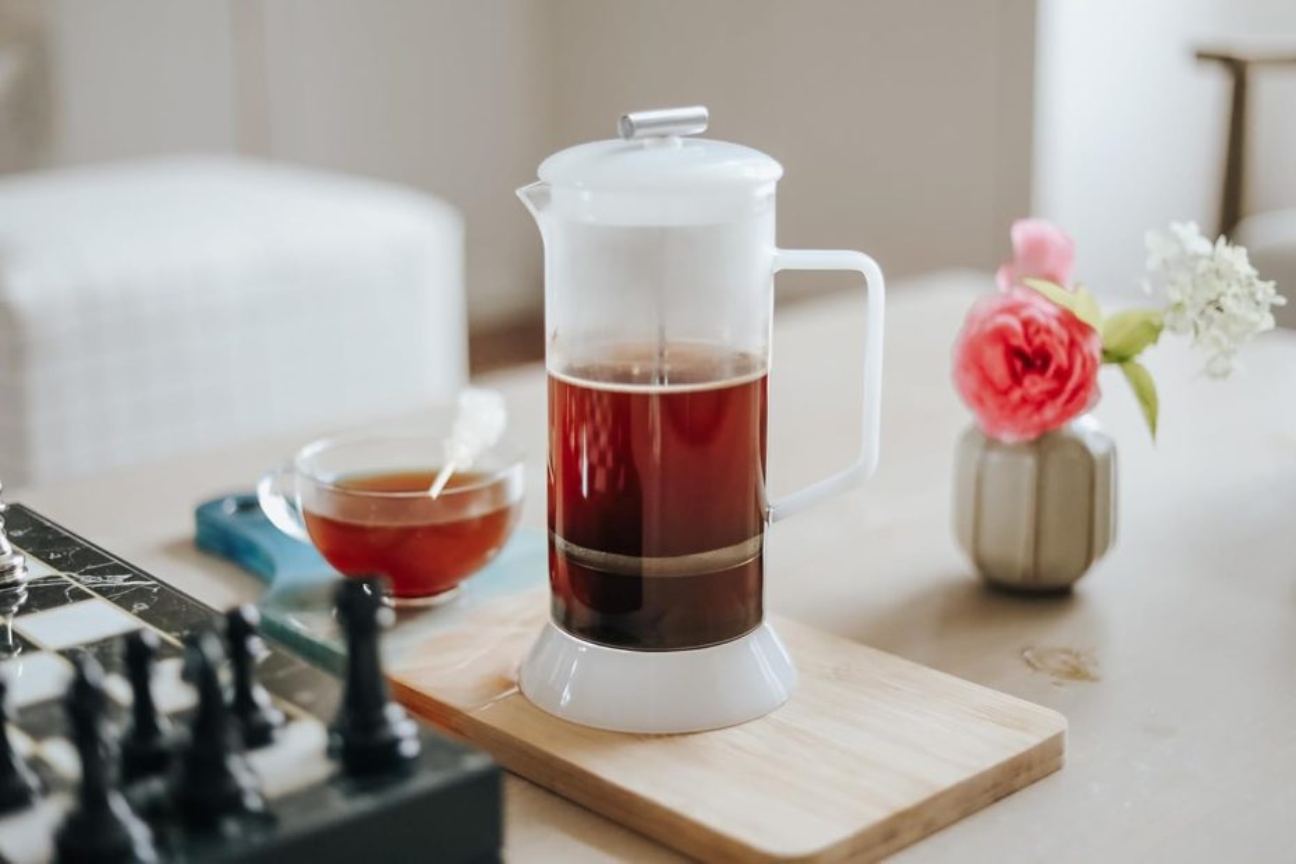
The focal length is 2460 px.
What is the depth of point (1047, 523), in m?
1.077
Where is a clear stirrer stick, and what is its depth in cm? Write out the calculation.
Location: (471, 432)
Endpoints: (435, 496), (495, 390)
Size in pixels = sqrt((495 - 435)^2 + (496 - 390)^2) = 122 px
Real size: about 5.8 cm
Depth = focal length * real size / size in pixels = 2460 * 5.8 / 122 = 117.0 cm
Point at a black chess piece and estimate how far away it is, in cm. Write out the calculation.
Location: (367, 689)
Endpoints: (357, 579), (378, 772)
Size in pixels = sqrt((378 - 357)^2 + (772 - 579)^2) = 194 px
Real size: about 6.2 cm
Depth = focal length * real size / size in pixels = 2460 * 6.2 / 194 = 78.6 cm
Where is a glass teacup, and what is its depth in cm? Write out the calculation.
Location: (396, 510)
Endpoints: (257, 494), (516, 524)
Size in pixels = sqrt((516 - 257)^2 + (524 - 494)^2) = 261 px
Real size: about 11.1 cm
Depth = focal length * real size / size in pixels = 2460 * 11.1 / 261 = 104.6 cm
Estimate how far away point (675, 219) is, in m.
0.894
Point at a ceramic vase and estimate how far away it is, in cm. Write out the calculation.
Location: (1036, 505)
Endpoints: (970, 558), (1114, 443)
Size in pixels = sqrt((1114 - 970)^2 + (558 - 443)^2) = 184 px
Real size: about 8.0 cm
Depth = focal length * real size / size in pixels = 2460 * 8.0 / 184 = 107.0 cm
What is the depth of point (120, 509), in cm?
121.3
